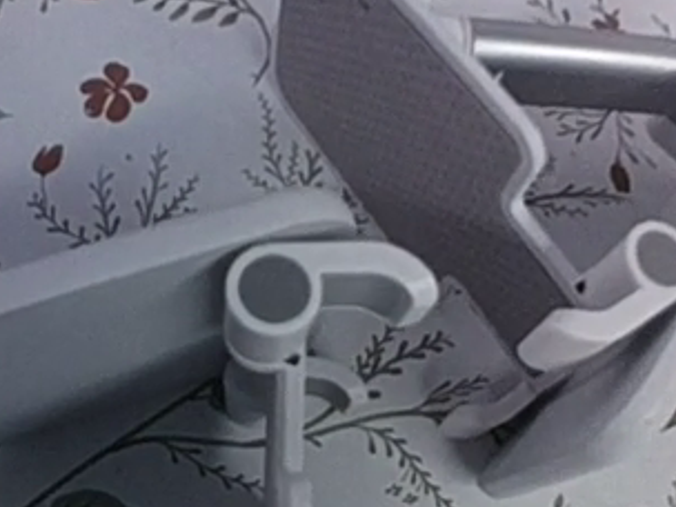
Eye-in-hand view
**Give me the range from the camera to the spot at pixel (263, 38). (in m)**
about 0.189 metres

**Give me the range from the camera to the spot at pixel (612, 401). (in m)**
about 0.101 metres

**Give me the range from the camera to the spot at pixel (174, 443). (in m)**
about 0.146 metres

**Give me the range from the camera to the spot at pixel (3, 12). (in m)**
about 0.183 metres

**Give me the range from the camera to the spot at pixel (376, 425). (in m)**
about 0.154 metres

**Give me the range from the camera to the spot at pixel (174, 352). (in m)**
about 0.118 metres

